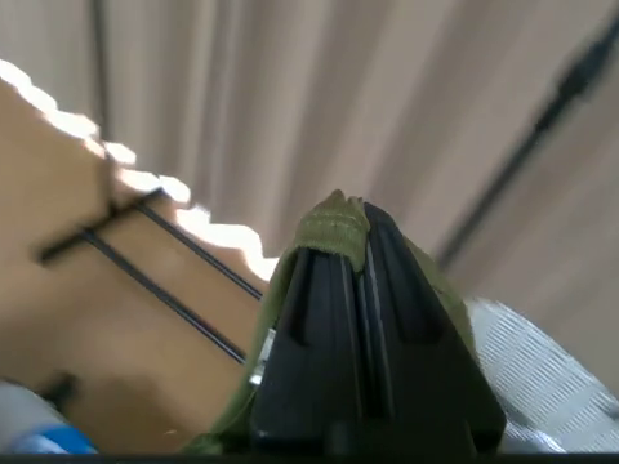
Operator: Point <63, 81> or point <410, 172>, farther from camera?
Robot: point <63, 81>
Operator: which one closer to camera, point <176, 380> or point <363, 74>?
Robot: point <363, 74>
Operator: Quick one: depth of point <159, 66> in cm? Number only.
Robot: 97.9
